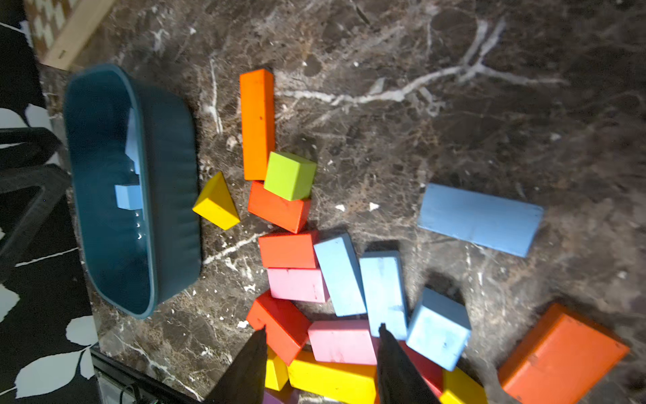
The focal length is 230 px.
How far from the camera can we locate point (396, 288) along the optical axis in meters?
0.167

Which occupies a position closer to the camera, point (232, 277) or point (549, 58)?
point (549, 58)

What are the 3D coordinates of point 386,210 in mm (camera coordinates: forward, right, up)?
(178, 52, -2)

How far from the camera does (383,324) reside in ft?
0.330

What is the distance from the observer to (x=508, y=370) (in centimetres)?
14.7

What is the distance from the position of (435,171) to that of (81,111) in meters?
0.395

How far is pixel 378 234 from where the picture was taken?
18.3 cm

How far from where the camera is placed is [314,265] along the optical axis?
197 mm

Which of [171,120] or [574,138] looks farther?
[171,120]

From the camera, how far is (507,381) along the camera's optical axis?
0.472 ft

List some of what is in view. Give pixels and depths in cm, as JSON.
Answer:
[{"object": "lone blue brick", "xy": [480, 221], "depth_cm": 13.8}]

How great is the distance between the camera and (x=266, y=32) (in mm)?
205

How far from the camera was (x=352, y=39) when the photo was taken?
17.2cm

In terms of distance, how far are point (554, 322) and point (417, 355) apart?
8.3 centimetres

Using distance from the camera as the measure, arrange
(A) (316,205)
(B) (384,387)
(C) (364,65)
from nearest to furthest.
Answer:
(B) (384,387) < (C) (364,65) < (A) (316,205)

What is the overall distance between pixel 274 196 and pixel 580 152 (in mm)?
204

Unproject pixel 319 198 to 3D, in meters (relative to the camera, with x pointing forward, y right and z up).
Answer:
(0.203, -0.001, 0.008)

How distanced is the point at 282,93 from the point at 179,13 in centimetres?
16.6
